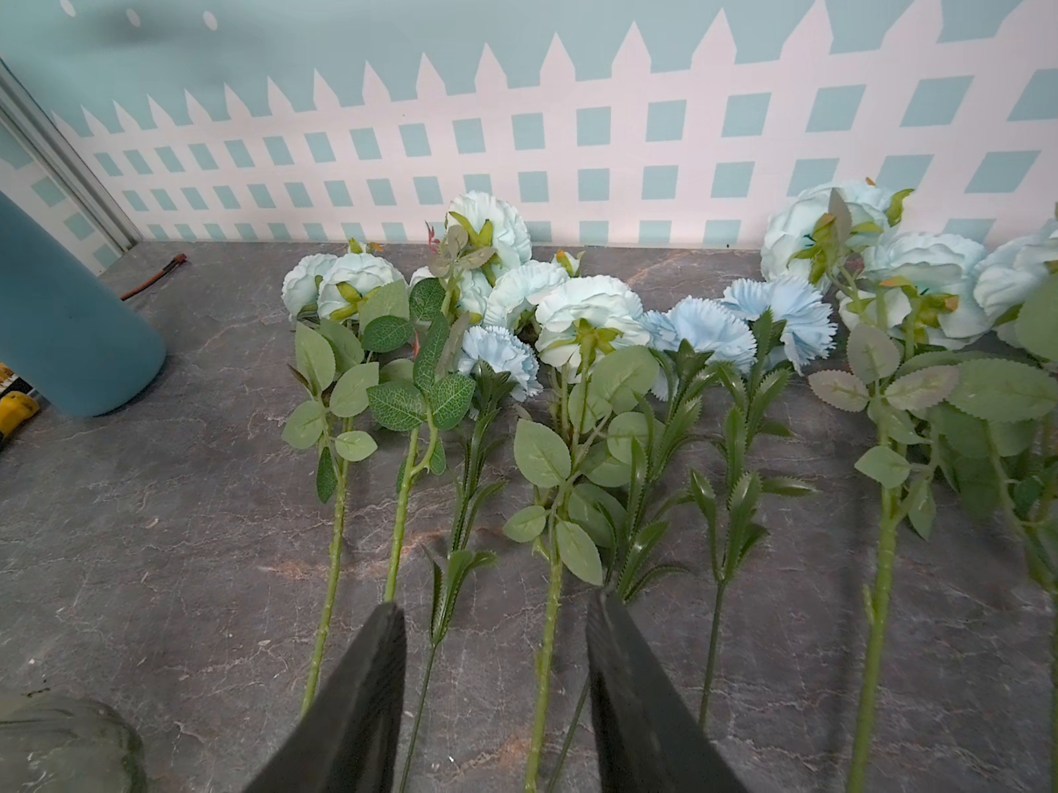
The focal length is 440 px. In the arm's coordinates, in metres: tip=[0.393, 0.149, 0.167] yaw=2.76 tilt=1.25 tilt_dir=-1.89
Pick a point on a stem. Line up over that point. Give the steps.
Stem: pixel (716, 623)
Going straight down, the gripper lands at: (552, 754)
Offset right in the image ≈ 0.086 m
Offset up in the image ≈ 0.048 m
Image right, in the arm's axes = (cos(yaw), sin(yaw)) = (cos(2.76), sin(2.76)) = (-0.928, 0.372)
Image up, in the arm's axes = (-sin(yaw), cos(yaw)) = (-0.372, -0.928)
Move = offset right × image right + offset up × image up = 0.086 × (-0.928, 0.372) + 0.048 × (-0.372, -0.928) = (-0.098, -0.013) m
Goal = tip + move = (0.393, 0.149) + (-0.098, -0.013) = (0.295, 0.136) m
Length of the move = √((-0.098)² + (-0.013)²) = 0.099 m
Already lined up (within 0.02 m)? 0.099 ≥ 0.02, so no
